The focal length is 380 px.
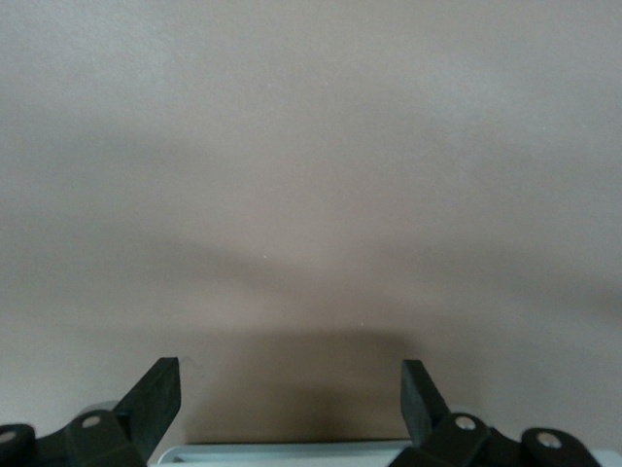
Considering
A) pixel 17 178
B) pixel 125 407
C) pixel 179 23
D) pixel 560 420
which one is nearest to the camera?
pixel 125 407

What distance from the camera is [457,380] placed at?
1.069 ft

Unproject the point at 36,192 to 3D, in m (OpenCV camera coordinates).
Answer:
(-0.212, -0.035, 0.284)

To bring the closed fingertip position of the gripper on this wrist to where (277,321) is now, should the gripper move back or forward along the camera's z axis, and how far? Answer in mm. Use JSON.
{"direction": "forward", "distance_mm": 147}

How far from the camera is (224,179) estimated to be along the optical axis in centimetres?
28.4

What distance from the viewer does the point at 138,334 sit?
0.312 m

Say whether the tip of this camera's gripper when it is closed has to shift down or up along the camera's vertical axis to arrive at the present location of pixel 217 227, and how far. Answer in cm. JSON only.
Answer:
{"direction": "up", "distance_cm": 7.0}

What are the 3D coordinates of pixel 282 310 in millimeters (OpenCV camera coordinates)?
(-26, 60, 309)

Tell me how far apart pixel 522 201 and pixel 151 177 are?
28.5 centimetres

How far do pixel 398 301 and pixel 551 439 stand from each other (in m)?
0.213

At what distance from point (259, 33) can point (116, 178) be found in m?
0.149

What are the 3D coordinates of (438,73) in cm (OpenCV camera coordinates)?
(8.9, -11.7, 26.8)

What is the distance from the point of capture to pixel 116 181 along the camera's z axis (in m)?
0.283

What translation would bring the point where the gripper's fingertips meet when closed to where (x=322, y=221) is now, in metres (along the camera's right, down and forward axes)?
(0.017, -0.075, 0.127)

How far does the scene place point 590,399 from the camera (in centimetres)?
33.1

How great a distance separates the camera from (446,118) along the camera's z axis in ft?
0.902

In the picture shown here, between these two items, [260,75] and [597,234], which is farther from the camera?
[597,234]

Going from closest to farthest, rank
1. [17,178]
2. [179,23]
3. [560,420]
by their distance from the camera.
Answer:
[179,23]
[17,178]
[560,420]

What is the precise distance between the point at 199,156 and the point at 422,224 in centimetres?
17.7

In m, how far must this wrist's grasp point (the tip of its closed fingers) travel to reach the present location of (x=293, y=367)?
0.164

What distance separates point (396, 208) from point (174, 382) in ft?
0.661

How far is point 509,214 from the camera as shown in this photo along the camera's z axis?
0.292 metres

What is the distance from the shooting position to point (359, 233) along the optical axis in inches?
11.58

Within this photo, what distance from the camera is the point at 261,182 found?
28.4 centimetres

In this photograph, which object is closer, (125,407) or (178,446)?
(125,407)

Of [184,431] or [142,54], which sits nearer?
[142,54]

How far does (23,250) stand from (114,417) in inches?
10.14
